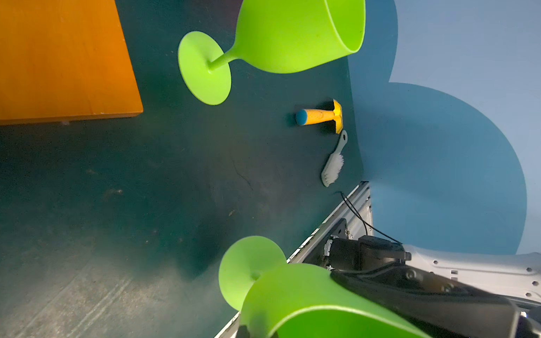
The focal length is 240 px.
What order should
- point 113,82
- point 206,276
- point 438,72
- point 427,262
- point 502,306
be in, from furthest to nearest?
point 438,72, point 427,262, point 206,276, point 113,82, point 502,306

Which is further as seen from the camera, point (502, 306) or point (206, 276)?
point (206, 276)

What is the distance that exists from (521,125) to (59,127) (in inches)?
30.26

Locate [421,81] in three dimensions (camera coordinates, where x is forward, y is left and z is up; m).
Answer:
(0.619, -0.355, 0.186)

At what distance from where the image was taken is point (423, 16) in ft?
1.938

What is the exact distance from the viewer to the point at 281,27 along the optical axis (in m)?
0.182

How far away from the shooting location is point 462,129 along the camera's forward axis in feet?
1.958

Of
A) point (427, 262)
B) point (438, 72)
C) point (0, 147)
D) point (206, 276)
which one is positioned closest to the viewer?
point (0, 147)

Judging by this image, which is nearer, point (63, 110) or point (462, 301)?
point (462, 301)

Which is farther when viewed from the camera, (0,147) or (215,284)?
(215,284)

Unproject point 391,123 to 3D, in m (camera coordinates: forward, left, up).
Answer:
(0.676, -0.320, 0.106)

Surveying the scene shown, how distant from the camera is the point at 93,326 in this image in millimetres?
173

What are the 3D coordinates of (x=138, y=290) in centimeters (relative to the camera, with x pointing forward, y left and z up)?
(20.4, 12.6, -10.7)

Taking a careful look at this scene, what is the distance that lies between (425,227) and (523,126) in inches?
11.60

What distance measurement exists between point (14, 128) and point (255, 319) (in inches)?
7.82

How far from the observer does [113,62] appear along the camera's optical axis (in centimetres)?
19.0

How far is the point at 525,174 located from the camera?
1.815 feet

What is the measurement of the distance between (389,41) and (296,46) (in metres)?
0.559

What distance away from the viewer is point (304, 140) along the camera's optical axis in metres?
0.455

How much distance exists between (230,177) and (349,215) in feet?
1.358

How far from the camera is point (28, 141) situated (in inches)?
6.22

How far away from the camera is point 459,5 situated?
555 mm

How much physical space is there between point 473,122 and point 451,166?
0.100m
